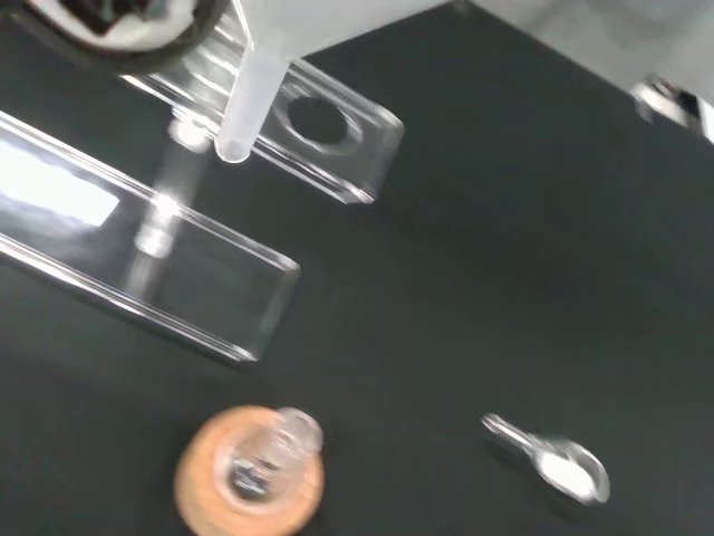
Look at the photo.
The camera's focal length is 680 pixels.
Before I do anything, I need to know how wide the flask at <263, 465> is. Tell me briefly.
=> About 4.2 centimetres.
